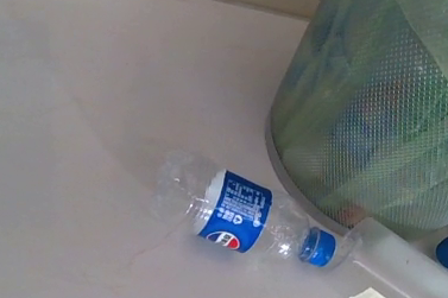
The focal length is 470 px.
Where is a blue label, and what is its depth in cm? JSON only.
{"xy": [235, 223], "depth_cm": 35.4}
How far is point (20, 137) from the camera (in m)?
0.400
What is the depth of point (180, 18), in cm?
52.8
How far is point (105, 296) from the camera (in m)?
0.353
